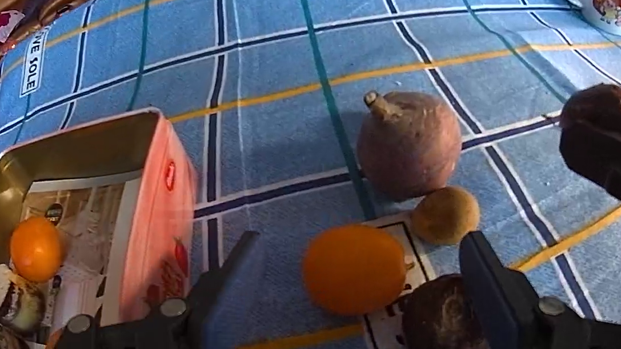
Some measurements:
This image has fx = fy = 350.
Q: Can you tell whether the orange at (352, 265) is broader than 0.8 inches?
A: yes
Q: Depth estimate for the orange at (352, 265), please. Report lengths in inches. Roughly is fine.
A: 5 inches, roughly.
